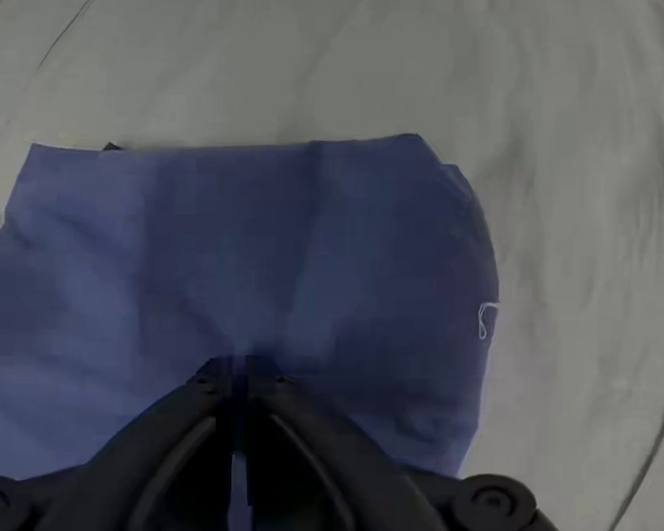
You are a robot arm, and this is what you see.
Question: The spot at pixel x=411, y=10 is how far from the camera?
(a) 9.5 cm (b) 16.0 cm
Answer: (b) 16.0 cm

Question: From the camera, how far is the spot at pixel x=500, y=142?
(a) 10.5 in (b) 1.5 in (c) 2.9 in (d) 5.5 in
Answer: (d) 5.5 in

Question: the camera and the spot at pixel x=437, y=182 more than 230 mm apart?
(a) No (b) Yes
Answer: (a) No

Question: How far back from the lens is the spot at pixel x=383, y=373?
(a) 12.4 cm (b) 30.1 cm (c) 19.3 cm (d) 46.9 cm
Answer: (a) 12.4 cm

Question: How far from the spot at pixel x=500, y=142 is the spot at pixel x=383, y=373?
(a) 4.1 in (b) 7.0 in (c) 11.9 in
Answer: (a) 4.1 in

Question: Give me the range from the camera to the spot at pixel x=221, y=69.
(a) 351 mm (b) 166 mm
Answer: (b) 166 mm

